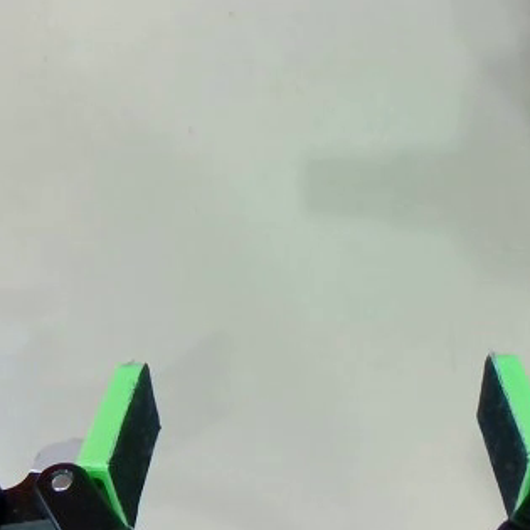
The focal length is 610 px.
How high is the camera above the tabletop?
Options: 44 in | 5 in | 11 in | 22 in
11 in
